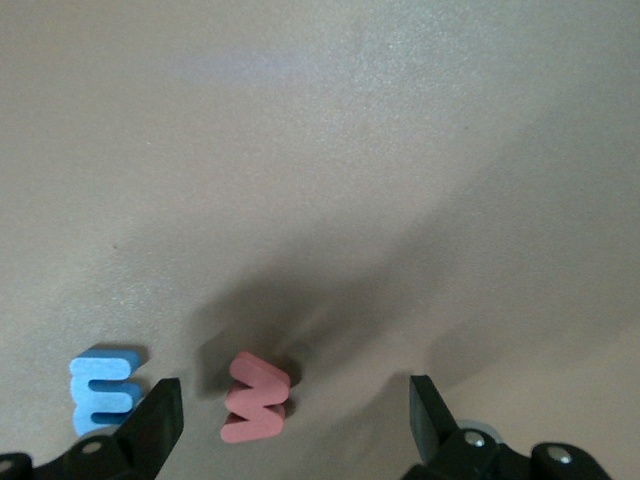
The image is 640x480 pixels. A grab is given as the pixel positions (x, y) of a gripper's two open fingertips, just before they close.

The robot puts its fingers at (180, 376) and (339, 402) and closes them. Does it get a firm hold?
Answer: Yes

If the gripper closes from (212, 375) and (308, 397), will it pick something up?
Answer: Yes

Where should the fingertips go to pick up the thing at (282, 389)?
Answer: [[203, 387], [313, 408]]

